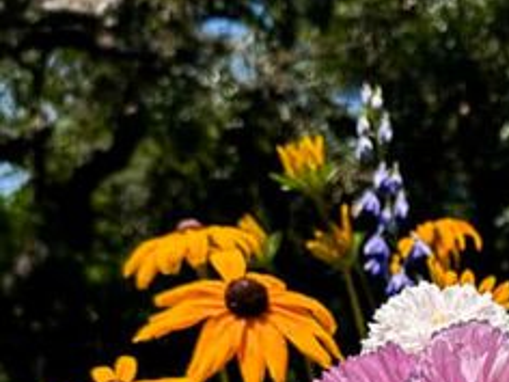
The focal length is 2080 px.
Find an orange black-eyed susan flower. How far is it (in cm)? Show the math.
Position in the image: (244, 324)
Edge pixels: (156, 305), (335, 344)
Apparent span = sqrt((335 - 156)**2 + (344 - 305)**2) = 183 px
Physical span ~ 10.6 cm
Depth = focal length * physical span / apparent span = 2080 * 10.6 / 183 = 120.5 cm
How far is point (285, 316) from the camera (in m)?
1.212
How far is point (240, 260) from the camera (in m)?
1.223
